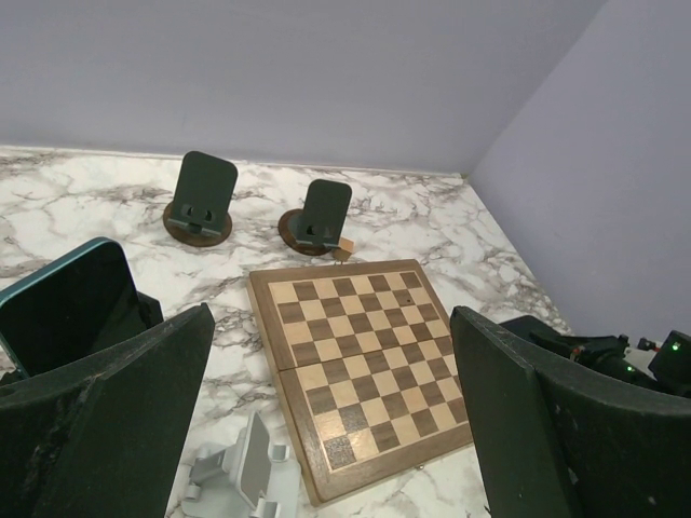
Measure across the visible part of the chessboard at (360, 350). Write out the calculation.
Physical size ≈ 28.4 cm
Opposite edges: (336, 265), (396, 471)
Size in pixels = √((396 - 336)² + (471 - 265)²) = 215 px
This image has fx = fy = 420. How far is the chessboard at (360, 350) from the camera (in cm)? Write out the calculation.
Depth = focal length · physical size / size in pixels = 420 · 28.4 / 215 = 55.5 cm
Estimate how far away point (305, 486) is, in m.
0.442
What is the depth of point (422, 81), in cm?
73.9
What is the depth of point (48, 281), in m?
0.201
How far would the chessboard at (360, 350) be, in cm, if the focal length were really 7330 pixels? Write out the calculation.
Depth = focal length · physical size / size in pixels = 7330 · 28.4 / 215 = 968.2 cm
